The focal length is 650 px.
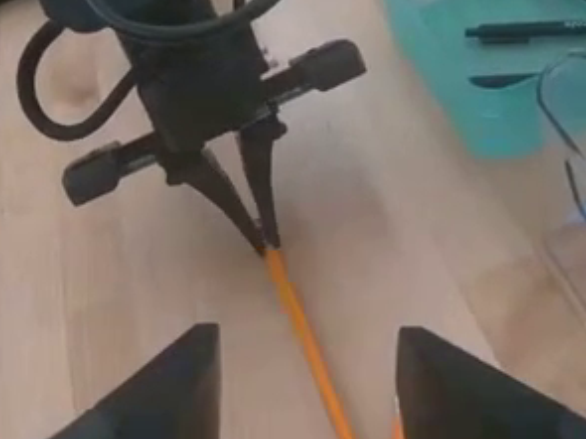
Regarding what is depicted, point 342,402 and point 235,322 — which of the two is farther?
point 235,322

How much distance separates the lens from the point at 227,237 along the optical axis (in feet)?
1.374

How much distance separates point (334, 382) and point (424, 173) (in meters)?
0.149

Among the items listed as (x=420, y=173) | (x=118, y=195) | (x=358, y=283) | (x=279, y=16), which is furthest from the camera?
(x=279, y=16)

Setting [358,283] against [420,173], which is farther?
[420,173]

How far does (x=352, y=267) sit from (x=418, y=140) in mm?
105

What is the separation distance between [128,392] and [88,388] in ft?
1.064

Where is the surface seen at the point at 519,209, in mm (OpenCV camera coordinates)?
(131, -5, 384)

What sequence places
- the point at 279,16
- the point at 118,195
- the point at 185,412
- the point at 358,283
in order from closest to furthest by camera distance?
the point at 185,412
the point at 358,283
the point at 118,195
the point at 279,16

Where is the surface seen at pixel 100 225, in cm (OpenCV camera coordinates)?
(-13.7, 0.4, 44.9)

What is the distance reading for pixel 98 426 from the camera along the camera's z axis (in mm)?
67

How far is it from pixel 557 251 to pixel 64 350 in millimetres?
298

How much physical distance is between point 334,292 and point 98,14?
197mm

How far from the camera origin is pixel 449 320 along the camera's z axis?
0.352 metres

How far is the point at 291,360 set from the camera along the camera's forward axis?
0.356m

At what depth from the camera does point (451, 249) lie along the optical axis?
37.8 centimetres

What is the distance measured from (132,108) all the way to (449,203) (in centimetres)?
26.6

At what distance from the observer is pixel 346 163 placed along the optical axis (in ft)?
1.425

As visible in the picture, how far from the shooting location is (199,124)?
332mm

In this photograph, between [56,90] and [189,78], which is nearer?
[189,78]

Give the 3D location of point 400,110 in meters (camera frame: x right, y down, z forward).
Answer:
(0.073, -0.074, 0.453)

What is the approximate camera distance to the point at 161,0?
0.291 meters

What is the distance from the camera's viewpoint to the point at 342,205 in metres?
0.414
